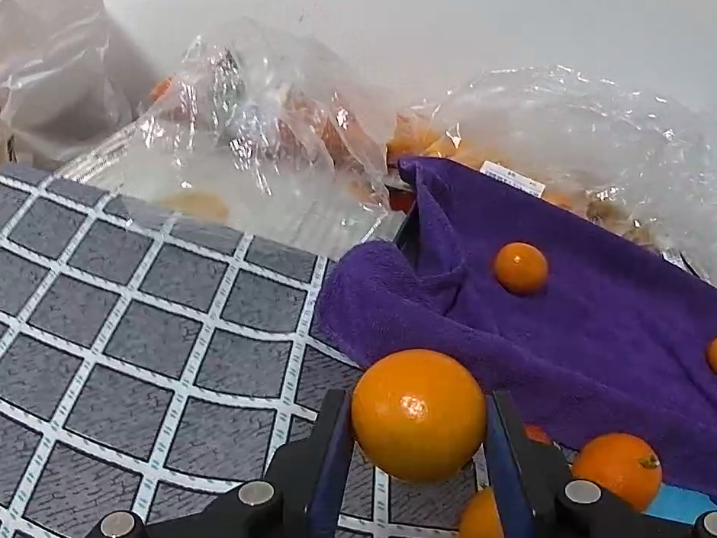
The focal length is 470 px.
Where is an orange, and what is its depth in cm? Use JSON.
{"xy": [418, 407], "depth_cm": 10.3}
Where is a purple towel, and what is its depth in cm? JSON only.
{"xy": [605, 352], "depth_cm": 27.9}
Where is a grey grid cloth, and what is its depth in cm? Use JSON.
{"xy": [75, 362], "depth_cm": 15.0}
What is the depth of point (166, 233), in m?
0.217
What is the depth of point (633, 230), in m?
0.397
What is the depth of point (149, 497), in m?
0.126
